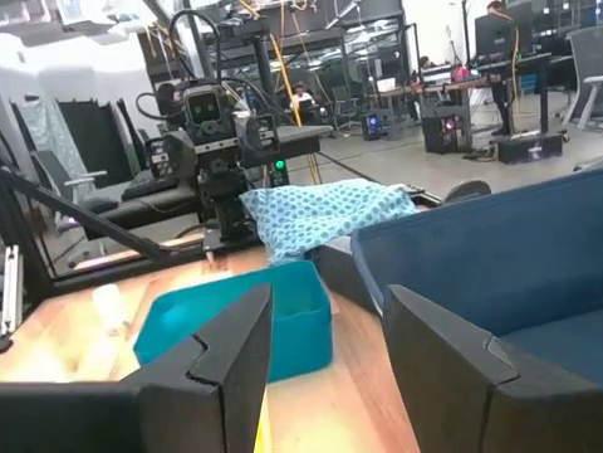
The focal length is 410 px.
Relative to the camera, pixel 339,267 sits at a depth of 496 mm.
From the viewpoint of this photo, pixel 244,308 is 87 mm away.
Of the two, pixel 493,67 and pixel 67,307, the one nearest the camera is pixel 67,307.
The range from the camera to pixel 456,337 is 75 mm.
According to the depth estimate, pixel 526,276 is 368 mm from the camera.
